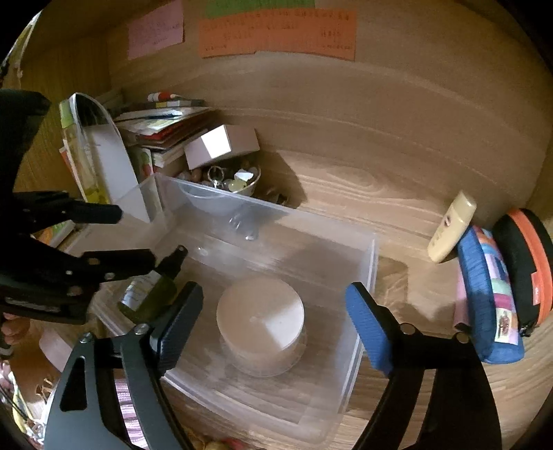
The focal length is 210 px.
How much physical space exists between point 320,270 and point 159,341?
179 mm

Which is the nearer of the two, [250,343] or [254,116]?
[250,343]

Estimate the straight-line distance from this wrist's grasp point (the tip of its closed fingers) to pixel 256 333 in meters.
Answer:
0.030

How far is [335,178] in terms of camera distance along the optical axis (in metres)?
0.274

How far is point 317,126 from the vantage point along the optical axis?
0.779 ft

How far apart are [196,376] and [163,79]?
403 millimetres

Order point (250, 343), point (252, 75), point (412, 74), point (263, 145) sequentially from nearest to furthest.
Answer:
point (250, 343) → point (412, 74) → point (252, 75) → point (263, 145)

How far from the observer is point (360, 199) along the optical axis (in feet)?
0.911

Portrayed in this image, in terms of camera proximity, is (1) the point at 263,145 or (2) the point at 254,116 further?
(1) the point at 263,145

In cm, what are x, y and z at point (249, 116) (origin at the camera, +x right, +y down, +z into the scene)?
(-3.2, -15.3, 26.0)

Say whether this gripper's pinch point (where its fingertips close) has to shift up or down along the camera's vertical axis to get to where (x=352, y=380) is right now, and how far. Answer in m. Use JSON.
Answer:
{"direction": "down", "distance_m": 0.042}

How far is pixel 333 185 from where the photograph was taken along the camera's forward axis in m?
0.280

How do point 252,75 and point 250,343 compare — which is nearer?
point 250,343

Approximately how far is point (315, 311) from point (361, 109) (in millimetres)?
225

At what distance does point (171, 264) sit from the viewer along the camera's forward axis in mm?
189

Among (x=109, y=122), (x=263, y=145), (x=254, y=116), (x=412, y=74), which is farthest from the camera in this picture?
(x=263, y=145)

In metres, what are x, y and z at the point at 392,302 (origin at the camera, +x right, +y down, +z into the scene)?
(0.128, 0.077, 0.195)

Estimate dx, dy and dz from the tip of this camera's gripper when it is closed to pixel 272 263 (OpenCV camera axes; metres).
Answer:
(-0.002, -0.001, 0.103)

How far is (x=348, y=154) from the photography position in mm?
245

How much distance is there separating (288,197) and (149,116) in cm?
23.0

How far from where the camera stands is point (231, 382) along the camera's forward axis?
0.141m

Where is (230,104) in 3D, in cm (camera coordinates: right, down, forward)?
(-6.0, -17.4, 25.5)

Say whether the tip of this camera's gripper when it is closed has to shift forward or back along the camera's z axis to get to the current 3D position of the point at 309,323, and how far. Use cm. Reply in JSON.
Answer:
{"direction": "forward", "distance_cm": 5.4}

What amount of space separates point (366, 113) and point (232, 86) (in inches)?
6.89

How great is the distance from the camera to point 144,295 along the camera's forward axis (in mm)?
148

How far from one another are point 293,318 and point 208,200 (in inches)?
5.99

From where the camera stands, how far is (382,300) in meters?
0.196
